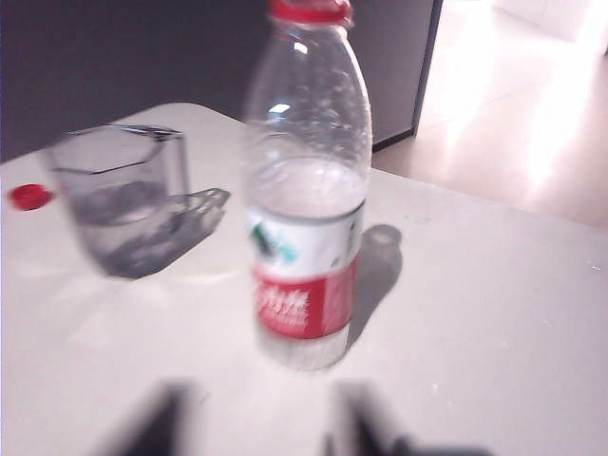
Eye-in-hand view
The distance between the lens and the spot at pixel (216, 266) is 37 cm.
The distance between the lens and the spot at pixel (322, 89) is 18 cm.
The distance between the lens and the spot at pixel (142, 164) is 30 cm.
